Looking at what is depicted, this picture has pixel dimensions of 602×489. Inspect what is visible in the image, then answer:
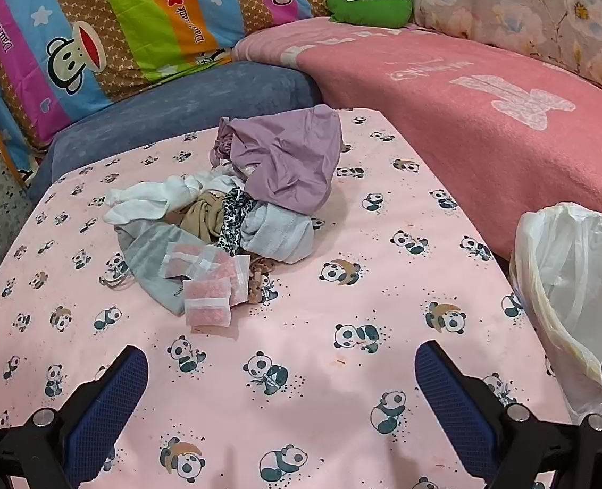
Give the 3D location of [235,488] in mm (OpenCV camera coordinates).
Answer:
(-41, 160, 168)

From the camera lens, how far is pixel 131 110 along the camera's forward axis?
768 mm

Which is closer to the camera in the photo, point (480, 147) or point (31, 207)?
point (480, 147)

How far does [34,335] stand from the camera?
26.4 cm

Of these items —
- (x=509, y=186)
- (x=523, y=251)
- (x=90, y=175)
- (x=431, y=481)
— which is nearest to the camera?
(x=431, y=481)

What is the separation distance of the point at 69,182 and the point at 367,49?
76.1 centimetres

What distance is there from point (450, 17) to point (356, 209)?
1.106 m

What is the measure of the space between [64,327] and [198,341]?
6.53 inches

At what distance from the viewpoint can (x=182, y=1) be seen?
763 mm

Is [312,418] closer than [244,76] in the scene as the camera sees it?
Yes

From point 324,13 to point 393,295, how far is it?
1294mm

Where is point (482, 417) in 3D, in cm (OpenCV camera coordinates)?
(4.6, 4.3, 6.4)

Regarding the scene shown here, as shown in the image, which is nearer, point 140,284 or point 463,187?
point 140,284

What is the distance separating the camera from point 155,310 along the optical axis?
0.920 ft

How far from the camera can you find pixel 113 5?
634mm

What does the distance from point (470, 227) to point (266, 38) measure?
0.964m

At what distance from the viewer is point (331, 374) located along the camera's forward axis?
0.736 ft

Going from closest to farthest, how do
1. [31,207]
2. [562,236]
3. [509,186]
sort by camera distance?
[562,236] < [509,186] < [31,207]

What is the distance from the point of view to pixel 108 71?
30.15 inches

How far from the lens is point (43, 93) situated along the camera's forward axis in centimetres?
65.5

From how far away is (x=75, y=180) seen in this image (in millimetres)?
516

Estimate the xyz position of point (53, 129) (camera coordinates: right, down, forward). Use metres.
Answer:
(-0.751, -0.361, 0.750)
